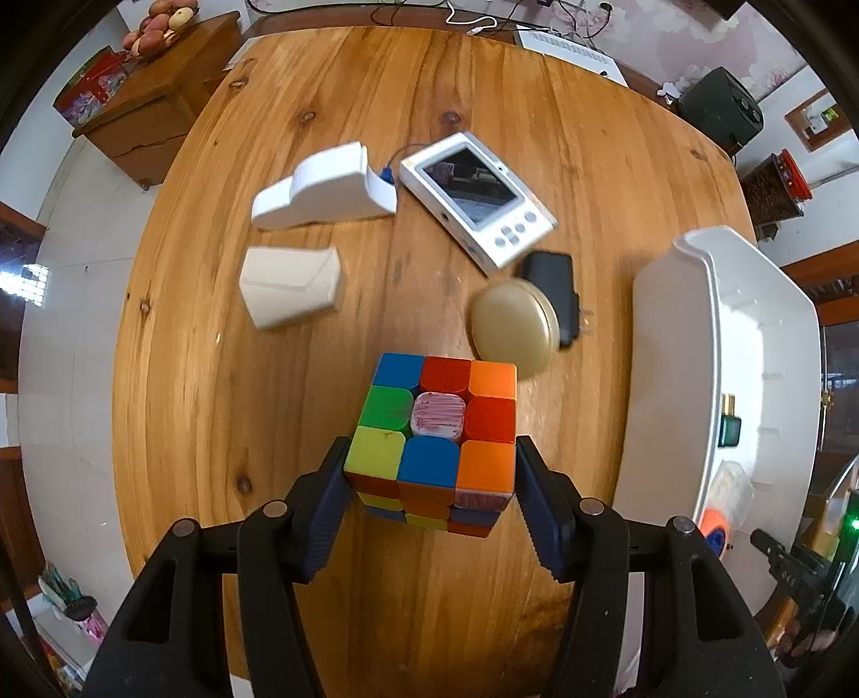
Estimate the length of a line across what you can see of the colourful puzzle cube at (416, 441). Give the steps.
Actual size ≈ 5.2 cm
Endpoints: (354, 435), (514, 453)
Size in the image = sqrt((514 - 354)^2 + (453 - 435)^2) = 161 px
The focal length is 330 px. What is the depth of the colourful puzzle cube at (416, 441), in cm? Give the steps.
Distance = focal length * actual size / size in the image = 330 * 5.2 / 161 = 10.7 cm
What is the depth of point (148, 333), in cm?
16.9
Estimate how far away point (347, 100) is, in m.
0.20
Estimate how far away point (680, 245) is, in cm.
14.7
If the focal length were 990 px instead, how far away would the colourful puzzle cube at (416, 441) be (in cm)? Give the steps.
Distance = focal length * actual size / size in the image = 990 * 5.2 / 161 = 32.0 cm
